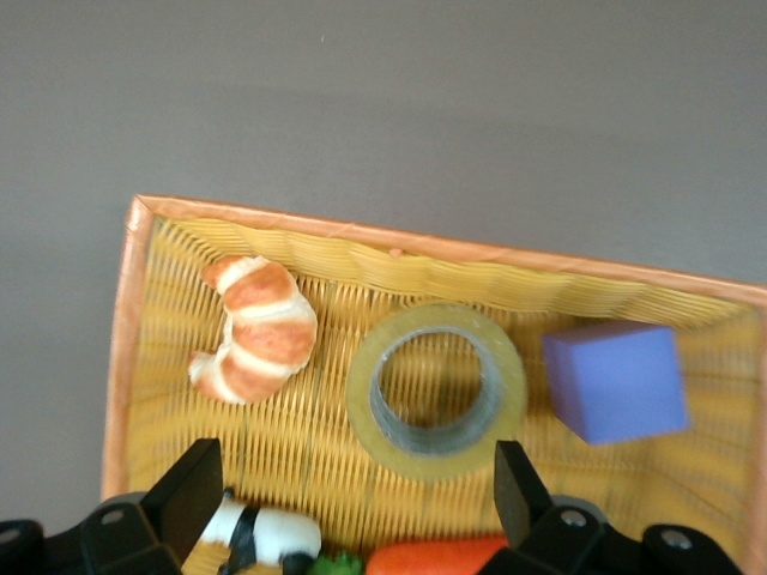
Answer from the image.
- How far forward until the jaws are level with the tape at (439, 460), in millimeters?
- 118 mm.
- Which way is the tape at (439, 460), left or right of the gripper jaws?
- Right.
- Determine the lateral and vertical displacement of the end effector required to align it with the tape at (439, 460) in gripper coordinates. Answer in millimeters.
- Right 42 mm; down 52 mm.
